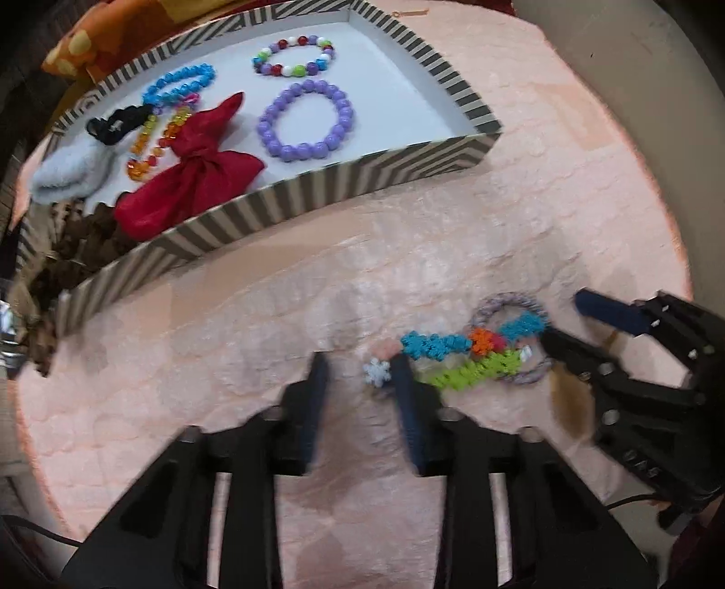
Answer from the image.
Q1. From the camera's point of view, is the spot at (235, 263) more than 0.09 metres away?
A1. yes

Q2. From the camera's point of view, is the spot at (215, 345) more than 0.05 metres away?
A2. yes

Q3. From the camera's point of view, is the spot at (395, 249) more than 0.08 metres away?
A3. yes

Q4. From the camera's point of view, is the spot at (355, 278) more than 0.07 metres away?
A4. yes

